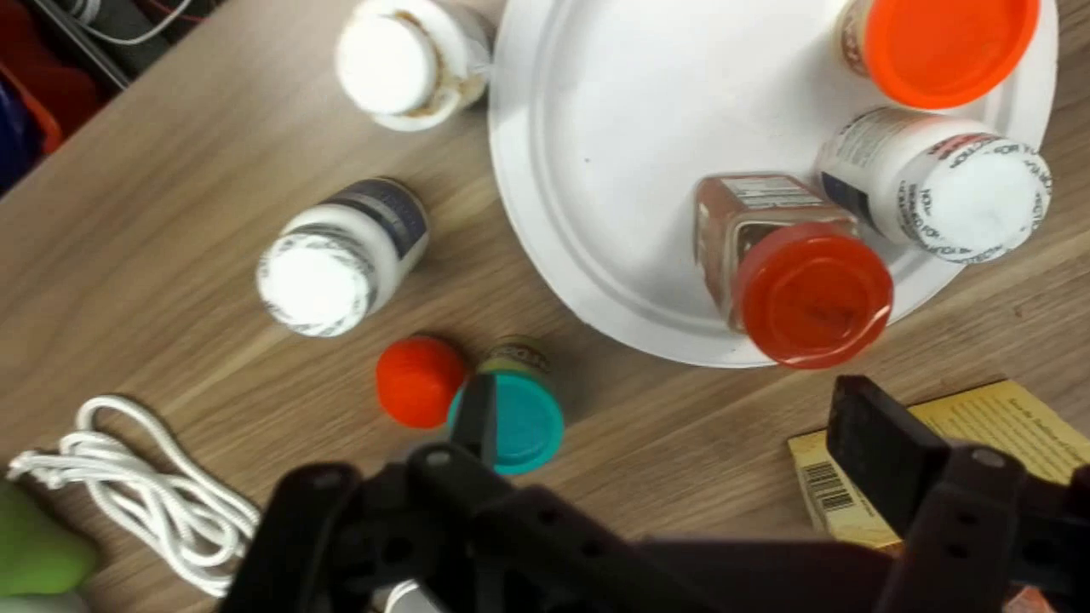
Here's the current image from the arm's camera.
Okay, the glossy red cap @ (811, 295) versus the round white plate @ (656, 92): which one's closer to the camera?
I'd say the glossy red cap.
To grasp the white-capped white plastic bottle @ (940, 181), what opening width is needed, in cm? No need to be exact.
Around 4 centimeters across.
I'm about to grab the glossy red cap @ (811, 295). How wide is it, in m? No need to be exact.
Close to 0.04 meters.
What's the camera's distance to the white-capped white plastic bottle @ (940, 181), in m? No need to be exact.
Roughly 0.19 meters.
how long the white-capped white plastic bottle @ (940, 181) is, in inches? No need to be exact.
My estimate is 3 inches.
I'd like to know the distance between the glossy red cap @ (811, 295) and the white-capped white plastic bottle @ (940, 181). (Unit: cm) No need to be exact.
Looks like 6 centimeters.
